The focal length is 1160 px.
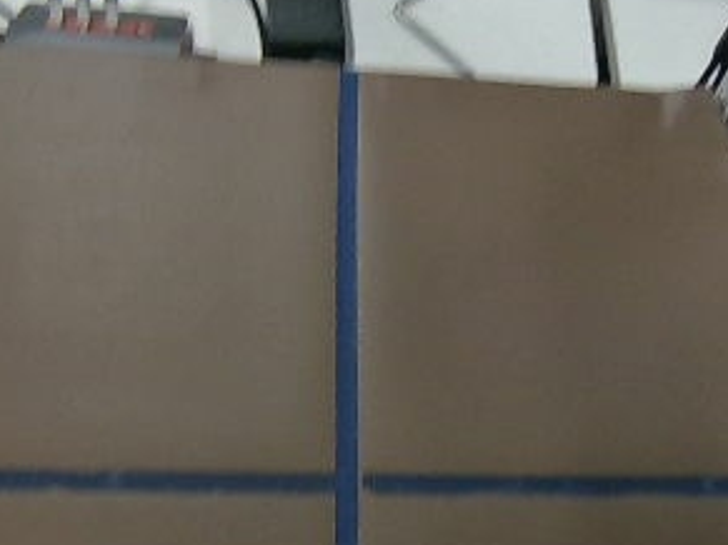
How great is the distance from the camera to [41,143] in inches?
22.97

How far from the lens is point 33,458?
50.8 centimetres

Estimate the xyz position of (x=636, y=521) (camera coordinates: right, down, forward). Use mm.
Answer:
(123, 113, 511)

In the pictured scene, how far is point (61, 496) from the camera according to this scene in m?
0.50

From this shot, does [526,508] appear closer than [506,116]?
Yes

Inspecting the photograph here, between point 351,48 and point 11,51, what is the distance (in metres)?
0.20

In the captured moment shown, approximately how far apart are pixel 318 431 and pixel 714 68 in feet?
1.00

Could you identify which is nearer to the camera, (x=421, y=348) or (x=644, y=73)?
(x=421, y=348)

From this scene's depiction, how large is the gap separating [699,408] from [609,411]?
0.04m

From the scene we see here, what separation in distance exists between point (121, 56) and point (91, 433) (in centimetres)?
20.3

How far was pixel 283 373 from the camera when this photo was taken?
0.53m

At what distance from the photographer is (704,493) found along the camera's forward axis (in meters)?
0.52

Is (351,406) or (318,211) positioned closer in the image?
(351,406)

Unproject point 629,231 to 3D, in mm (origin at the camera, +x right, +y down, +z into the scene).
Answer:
(136, -21, 586)

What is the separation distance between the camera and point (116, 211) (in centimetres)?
56.9

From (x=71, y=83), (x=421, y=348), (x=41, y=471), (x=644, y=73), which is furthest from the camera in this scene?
(x=644, y=73)

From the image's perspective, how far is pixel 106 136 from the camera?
1.931ft

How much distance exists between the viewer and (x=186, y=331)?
541 millimetres

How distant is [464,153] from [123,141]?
168 millimetres

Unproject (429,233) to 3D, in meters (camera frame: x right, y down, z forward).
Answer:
(0.032, -0.019, 0.576)

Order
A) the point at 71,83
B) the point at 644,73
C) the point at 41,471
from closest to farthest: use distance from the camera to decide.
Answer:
the point at 41,471, the point at 71,83, the point at 644,73

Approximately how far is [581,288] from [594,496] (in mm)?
107

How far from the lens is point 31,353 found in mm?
531
